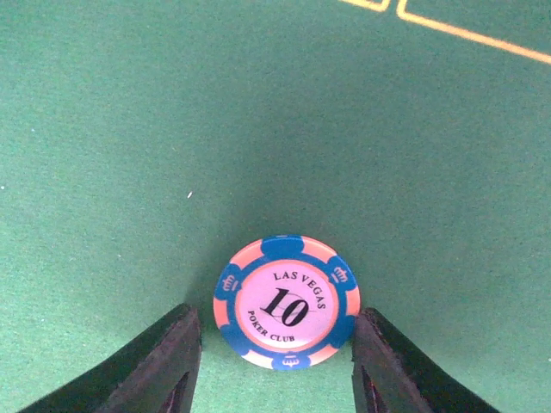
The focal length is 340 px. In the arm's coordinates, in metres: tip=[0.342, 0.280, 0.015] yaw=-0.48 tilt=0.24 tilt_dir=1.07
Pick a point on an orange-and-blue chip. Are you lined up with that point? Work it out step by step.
Orange-and-blue chip: pixel (287, 292)
Spot straight below the gripper: (279, 325)
Offset right in the image ≈ 0.002 m
Offset up in the image ≈ 0.012 m
Image right, in the arm's axes = (cos(yaw), sin(yaw)) = (cos(-0.48), sin(-0.48)) = (0.887, -0.462)
Image up, in the arm's axes = (-sin(yaw), cos(yaw)) = (0.462, 0.887)
Move = offset right × image right + offset up × image up = 0.002 × (0.887, -0.462) + 0.012 × (0.462, 0.887) = (0.007, 0.010) m
Goal = tip + move = (0.342, 0.280) + (0.007, 0.010) = (0.349, 0.290) m
Length of the move = √(0.007² + 0.010²) = 0.012 m
Lined up (within 0.02 m)? 0.012 < 0.02, so yes
